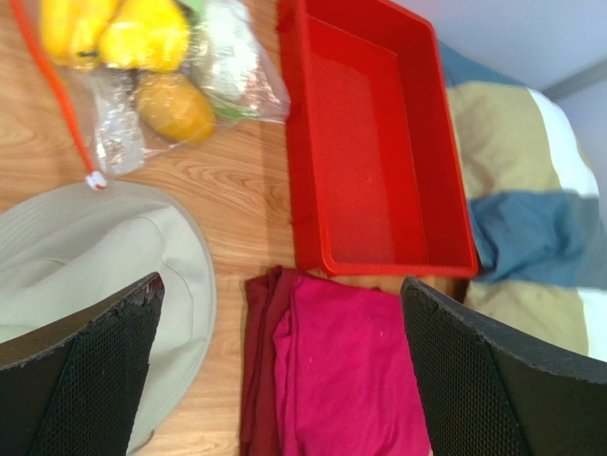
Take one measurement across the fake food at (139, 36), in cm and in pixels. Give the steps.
Actual size ≈ 8.3 cm
Edges: (100, 36), (190, 36)
Apparent size = 190 - 100 = 90 px
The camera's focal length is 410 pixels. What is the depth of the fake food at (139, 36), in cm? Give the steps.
Depth = focal length · actual size / apparent size = 410 · 8.3 / 90 = 37.8 cm
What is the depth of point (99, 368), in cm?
9.9
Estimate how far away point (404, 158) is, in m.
0.68
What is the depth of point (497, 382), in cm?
8.3
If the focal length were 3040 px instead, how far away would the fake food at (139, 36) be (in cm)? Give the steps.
Depth = focal length · actual size / apparent size = 3040 · 8.3 / 90 = 280.4 cm
